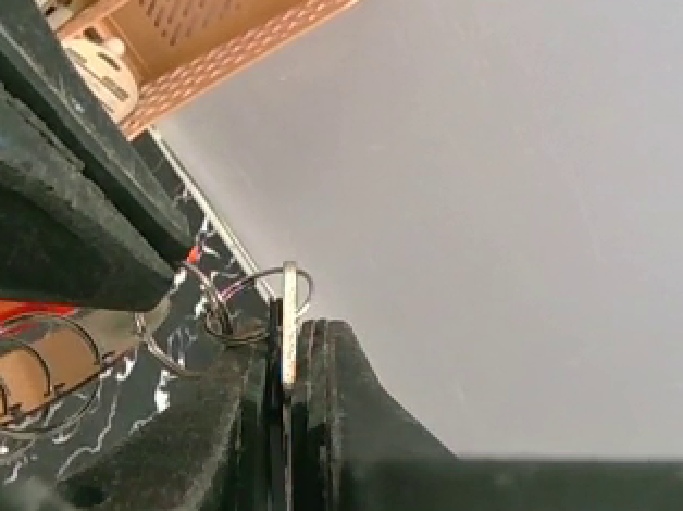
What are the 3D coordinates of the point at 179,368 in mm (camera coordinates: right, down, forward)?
(-134, 93, 708)

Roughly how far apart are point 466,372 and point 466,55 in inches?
12.90

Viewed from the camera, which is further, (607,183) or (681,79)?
(607,183)

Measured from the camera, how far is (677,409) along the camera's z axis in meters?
0.792

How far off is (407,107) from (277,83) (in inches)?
4.62

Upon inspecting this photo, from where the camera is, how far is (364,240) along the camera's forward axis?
80.4 centimetres

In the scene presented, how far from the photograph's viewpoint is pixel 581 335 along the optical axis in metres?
0.784

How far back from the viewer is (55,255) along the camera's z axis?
0.423 feet

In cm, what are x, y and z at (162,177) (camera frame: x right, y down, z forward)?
(-16.1, -7.0, 76.4)

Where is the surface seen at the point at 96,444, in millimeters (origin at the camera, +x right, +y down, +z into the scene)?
(-181, 140, 635)

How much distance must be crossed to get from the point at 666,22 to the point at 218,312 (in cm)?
42.6

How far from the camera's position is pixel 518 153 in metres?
0.708

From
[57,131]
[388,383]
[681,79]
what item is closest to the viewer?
[57,131]

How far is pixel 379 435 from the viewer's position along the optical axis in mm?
90

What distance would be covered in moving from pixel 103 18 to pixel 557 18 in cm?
37.6

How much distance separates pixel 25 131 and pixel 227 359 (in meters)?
0.040

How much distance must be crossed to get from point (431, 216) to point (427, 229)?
1.5cm

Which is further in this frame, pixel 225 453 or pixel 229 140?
pixel 229 140

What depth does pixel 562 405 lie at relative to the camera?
0.836 metres

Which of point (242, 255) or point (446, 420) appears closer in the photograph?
point (242, 255)

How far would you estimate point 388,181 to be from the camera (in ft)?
2.498

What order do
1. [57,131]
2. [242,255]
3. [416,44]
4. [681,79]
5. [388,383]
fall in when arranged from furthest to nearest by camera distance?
1. [388,383]
2. [242,255]
3. [416,44]
4. [681,79]
5. [57,131]

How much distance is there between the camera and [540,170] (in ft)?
2.327
